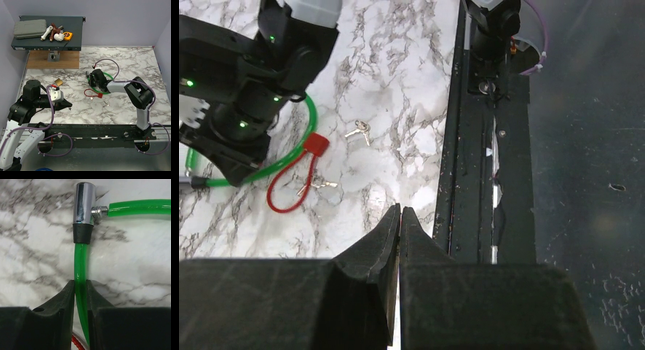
Give the straight-line distance between the black rail located at (485,182) and the tool tip. (in cm) Round it.
33
